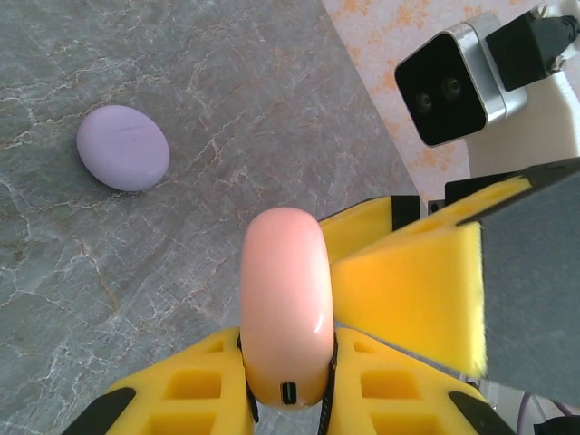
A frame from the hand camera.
In this wrist-camera shot, is the pale pink round charging case seen at (286, 325) to the right or the left of the lilac round case seen at (123, 149)?
right
For grasp planning: is the width of the pale pink round charging case seen at (286, 325) less than 30mm?
yes
Starting at the lilac round case seen at (123, 149) in the picture, would you move down or up to reach the pale pink round charging case seen at (286, 325)?
down
What is the depth of the pale pink round charging case seen at (286, 325) relative to the lilac round case seen at (123, 149), as seen from the camera: closer or farther?
closer
